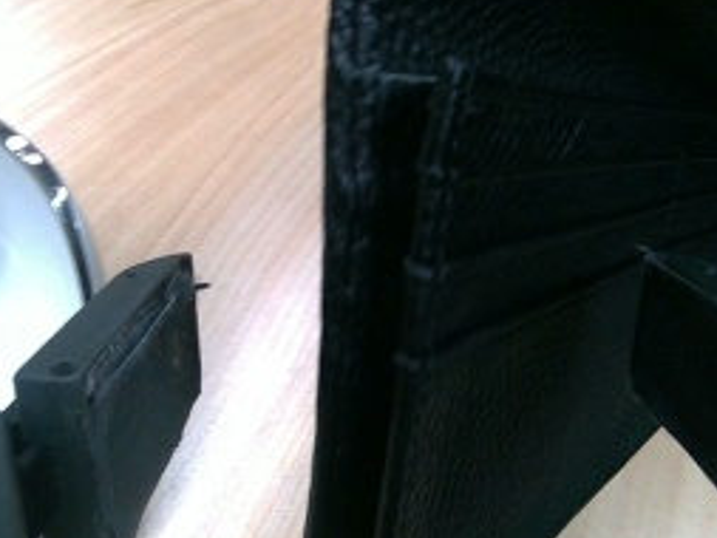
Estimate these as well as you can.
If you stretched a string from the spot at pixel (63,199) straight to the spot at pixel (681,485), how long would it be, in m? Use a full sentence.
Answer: The Euclidean distance from the spot at pixel (63,199) to the spot at pixel (681,485) measures 0.229 meters.
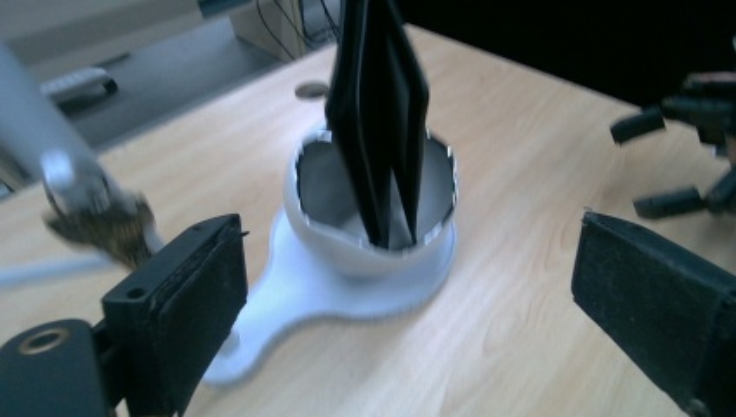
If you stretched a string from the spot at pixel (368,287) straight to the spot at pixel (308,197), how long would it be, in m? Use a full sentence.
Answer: The Euclidean distance from the spot at pixel (368,287) to the spot at pixel (308,197) measures 0.087 meters.
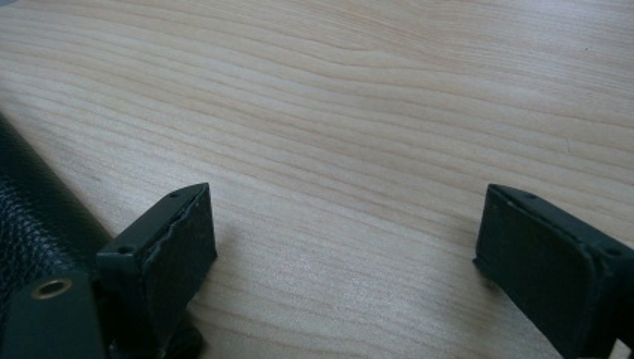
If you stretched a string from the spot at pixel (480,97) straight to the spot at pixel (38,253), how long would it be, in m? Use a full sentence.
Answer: The Euclidean distance from the spot at pixel (480,97) to the spot at pixel (38,253) measures 0.149 meters.
